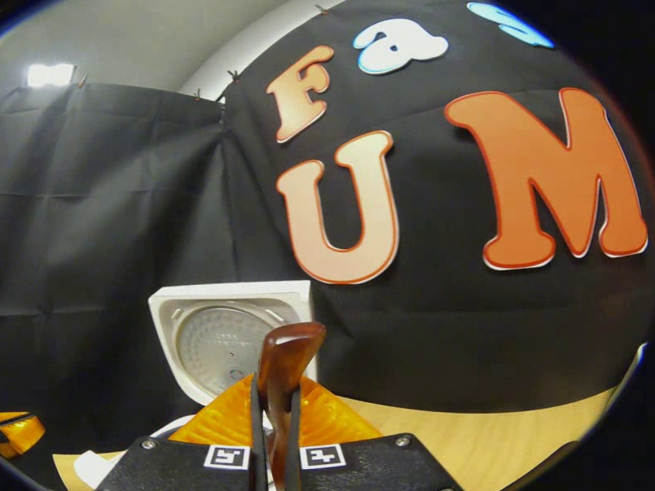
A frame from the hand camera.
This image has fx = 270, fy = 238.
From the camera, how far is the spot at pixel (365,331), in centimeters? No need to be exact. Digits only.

49

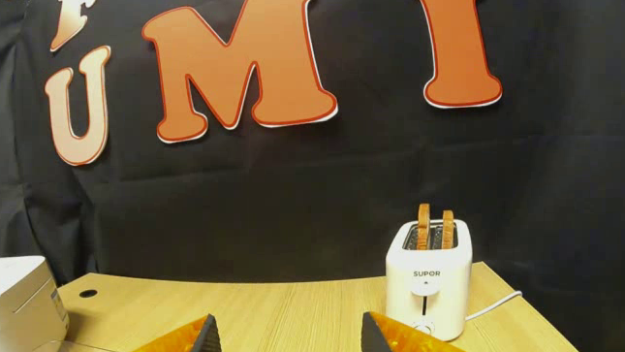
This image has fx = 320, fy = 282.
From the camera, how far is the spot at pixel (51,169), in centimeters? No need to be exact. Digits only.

67

